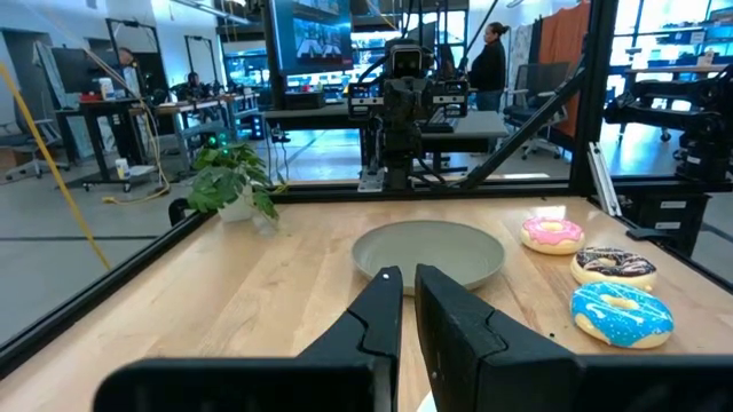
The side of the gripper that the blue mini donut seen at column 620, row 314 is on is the right.
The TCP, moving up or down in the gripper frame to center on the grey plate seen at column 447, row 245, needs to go 17 cm down.
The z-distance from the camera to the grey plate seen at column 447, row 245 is 53 cm.
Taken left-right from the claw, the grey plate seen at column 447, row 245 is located 10 cm right.
